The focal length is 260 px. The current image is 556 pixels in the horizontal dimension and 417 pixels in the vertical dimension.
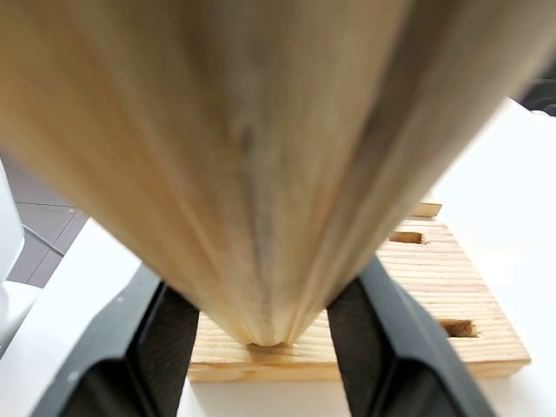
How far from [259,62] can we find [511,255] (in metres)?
0.308

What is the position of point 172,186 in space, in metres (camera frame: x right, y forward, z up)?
(-0.017, 0.045, 0.006)

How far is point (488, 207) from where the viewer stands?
288 mm

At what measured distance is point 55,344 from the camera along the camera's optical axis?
0.167m

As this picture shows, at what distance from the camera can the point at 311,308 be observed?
0.262ft

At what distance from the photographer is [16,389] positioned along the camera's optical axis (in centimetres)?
14.8

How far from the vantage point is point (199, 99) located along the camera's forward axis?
35 mm

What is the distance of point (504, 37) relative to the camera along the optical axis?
3.3cm

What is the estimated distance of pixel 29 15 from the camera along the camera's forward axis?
0.104ft

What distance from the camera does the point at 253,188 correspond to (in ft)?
0.149

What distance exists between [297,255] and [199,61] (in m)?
0.040

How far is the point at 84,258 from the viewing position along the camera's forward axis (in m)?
0.210

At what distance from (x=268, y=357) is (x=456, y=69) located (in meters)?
0.129

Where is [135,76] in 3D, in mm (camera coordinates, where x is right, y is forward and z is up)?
(-17, 33, 19)

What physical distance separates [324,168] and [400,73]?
16 millimetres

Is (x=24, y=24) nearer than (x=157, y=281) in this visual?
Yes

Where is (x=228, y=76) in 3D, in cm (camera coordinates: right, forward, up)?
(-0.6, 3.4, 1.9)

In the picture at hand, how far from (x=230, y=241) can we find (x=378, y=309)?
0.036 meters

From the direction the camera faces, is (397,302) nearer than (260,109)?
No

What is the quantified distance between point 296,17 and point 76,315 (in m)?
0.221
